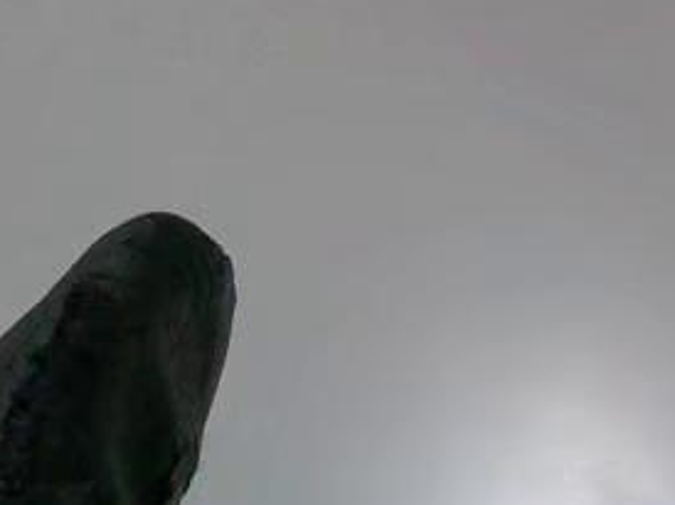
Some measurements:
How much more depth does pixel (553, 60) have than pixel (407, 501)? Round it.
15 cm behind.
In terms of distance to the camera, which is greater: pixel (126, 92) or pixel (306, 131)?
That's pixel (126, 92).
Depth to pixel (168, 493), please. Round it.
Depth: 9 cm.
